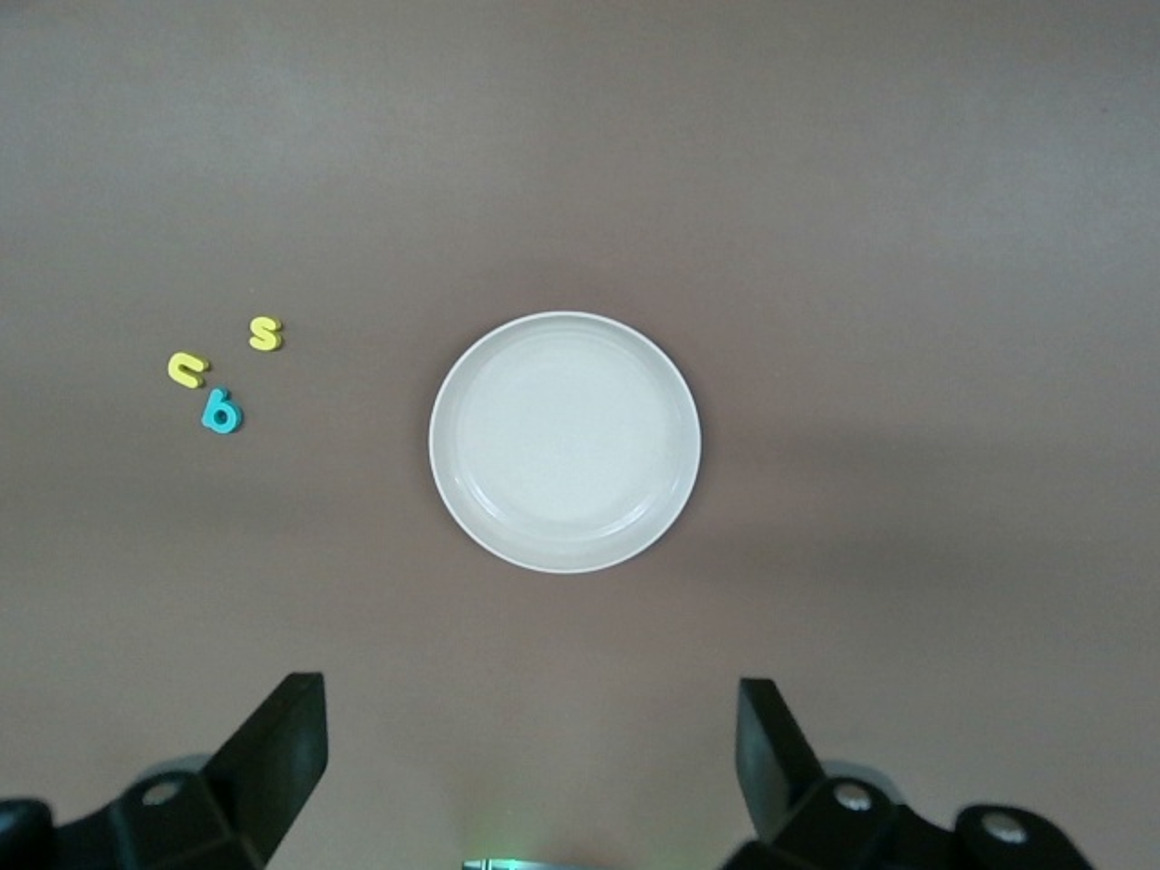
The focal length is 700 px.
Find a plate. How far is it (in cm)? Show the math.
Pixel: (566, 430)
Opposite edges: (430, 442), (700, 442)
Size in the image = 700 - 430 = 270 px
Real size ≈ 19.9 cm
Depth = focal length · real size / size in the image = 700 · 19.9 / 270 = 51.6 cm
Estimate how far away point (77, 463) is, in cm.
54.9
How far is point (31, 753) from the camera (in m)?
0.618
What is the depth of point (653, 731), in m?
0.601
